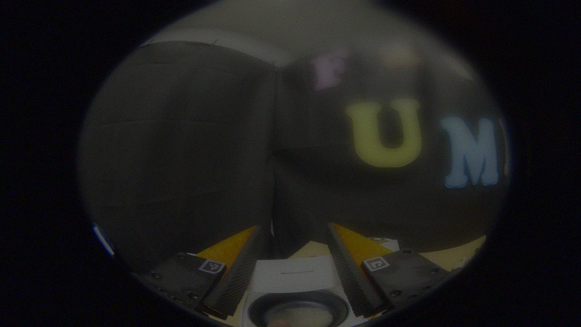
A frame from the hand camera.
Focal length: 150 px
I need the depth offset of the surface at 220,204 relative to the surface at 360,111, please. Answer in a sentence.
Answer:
From the camera, the surface at 220,204 is more distant than the surface at 360,111 by 10.9 cm.
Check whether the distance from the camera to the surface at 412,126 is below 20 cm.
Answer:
No
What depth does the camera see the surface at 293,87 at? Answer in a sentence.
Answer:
Relative to the camera, the surface at 293,87 sits at a depth of 85.4 cm.
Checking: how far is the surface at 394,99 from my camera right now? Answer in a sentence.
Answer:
The depth of the surface at 394,99 is 46.2 cm.
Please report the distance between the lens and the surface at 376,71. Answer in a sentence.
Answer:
In camera coordinates, the surface at 376,71 has a depth of 49.4 cm.
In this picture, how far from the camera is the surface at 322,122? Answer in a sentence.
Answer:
The surface at 322,122 sits 71.4 cm from the camera.
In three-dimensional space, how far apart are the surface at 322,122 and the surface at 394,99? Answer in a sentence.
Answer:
The surface at 322,122 and the surface at 394,99 sit about 39.8 cm from each other.
